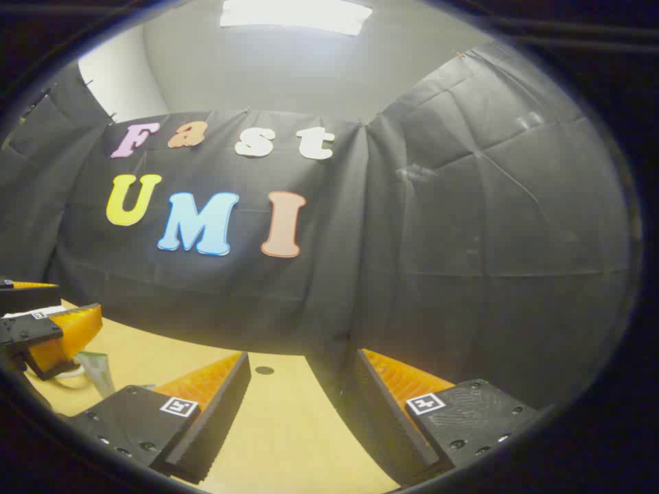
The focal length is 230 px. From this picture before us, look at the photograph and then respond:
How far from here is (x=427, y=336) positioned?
0.680 m

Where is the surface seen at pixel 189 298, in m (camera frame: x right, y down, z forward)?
(-0.590, 0.250, 0.775)

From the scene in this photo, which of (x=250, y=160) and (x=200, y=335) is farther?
(x=250, y=160)

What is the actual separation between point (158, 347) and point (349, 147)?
1.246 metres

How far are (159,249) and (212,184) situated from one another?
1.347 feet

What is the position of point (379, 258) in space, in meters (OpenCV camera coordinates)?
(0.208, 0.052, 0.902)

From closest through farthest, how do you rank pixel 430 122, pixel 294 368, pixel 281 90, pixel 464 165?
pixel 294 368, pixel 464 165, pixel 430 122, pixel 281 90

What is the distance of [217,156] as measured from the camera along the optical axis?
887 mm

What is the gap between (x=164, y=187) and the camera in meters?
0.810

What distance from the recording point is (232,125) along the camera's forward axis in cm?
92.5

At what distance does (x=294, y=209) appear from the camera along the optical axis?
912 mm

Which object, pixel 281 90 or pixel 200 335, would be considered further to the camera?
pixel 281 90

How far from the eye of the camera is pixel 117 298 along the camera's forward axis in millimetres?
616

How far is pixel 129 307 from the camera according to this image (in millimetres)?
658

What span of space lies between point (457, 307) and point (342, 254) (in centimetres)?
51.3

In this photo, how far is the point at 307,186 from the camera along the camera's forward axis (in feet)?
3.081

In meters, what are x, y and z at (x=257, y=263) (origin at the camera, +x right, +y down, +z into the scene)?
(-0.293, 0.074, 0.860)

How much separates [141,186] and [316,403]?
125.6 cm

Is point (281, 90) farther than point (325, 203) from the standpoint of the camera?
Yes

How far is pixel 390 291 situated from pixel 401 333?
192 mm

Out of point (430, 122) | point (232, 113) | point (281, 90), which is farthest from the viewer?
point (281, 90)

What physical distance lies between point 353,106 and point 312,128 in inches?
28.97

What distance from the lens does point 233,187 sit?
0.882m
